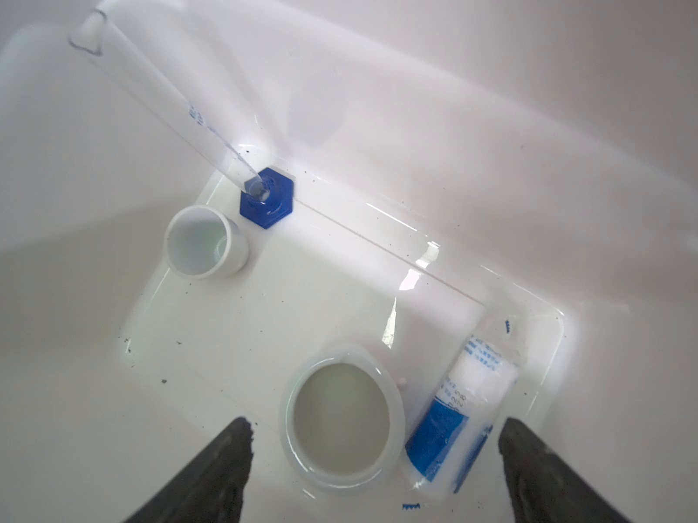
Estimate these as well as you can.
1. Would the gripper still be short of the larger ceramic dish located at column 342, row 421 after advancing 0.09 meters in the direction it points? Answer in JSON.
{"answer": false}
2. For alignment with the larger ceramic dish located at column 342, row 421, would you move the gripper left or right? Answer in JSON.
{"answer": "left"}
